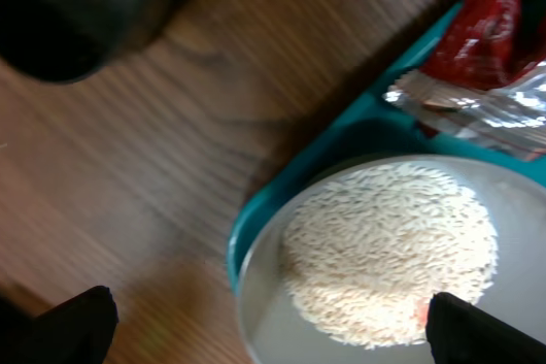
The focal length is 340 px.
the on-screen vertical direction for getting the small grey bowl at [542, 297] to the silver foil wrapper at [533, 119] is up
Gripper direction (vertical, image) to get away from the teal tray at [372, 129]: down.
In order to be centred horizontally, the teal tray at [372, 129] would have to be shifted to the left.
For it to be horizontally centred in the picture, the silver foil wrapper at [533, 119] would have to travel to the left.
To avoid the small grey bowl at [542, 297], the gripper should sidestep left.
